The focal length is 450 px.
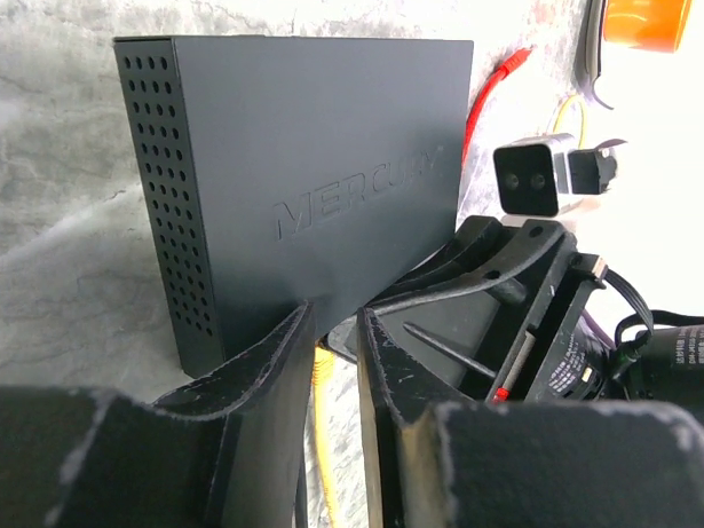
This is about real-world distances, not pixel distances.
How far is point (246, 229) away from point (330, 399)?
0.449 ft

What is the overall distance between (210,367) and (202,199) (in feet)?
0.13

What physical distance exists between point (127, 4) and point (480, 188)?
0.28 meters

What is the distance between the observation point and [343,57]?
0.14 meters

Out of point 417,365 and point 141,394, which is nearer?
point 417,365

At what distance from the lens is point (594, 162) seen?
0.23 m

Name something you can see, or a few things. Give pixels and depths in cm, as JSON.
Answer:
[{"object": "matte-black switch", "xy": [317, 157], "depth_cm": 13.8}]

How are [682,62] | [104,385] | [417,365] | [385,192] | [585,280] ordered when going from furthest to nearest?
1. [682,62]
2. [585,280]
3. [385,192]
4. [104,385]
5. [417,365]

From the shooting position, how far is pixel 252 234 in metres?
0.12

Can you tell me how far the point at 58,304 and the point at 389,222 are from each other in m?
0.12

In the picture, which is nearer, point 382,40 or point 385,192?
point 382,40

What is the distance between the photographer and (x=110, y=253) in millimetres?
118

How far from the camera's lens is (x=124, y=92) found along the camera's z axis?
0.11 m

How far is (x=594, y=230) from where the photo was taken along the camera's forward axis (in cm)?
66.7

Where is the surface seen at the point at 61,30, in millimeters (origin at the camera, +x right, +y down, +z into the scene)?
(-63, -51, 96)

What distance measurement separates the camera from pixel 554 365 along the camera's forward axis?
20.7cm

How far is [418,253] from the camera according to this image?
0.21m

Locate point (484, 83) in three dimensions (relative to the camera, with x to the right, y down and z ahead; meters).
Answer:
(0.088, -0.119, 0.294)
